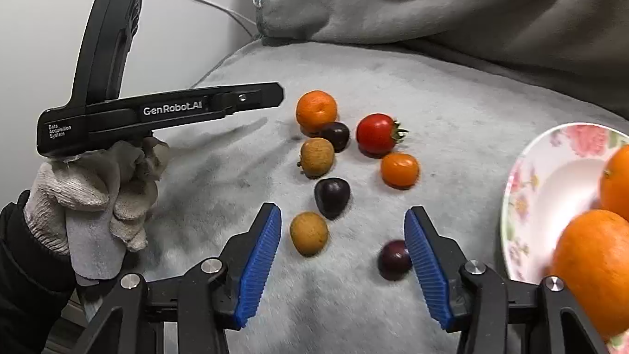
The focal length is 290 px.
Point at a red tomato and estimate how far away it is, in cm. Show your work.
Location: (377, 133)
Opposite edges: (362, 149), (393, 119)
Size in pixels = sqrt((393 - 362)^2 + (149 - 119)^2) = 43 px
Real size ≈ 3.4 cm
Distance from the camera = focal length * real size / size in pixels = 290 * 3.4 / 43 = 22.9 cm
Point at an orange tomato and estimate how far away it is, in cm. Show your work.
Location: (400, 169)
Opposite edges: (381, 170), (419, 170)
Size in pixels = 419 - 381 = 38 px
Real size ≈ 2.7 cm
Distance from the camera = focal length * real size / size in pixels = 290 * 2.7 / 38 = 20.6 cm
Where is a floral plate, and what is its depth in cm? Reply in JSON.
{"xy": [552, 182], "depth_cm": 15.8}
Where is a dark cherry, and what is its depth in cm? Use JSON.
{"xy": [395, 261], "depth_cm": 14.9}
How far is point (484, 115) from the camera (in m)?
0.23
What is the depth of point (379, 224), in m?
0.18
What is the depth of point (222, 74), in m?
0.37
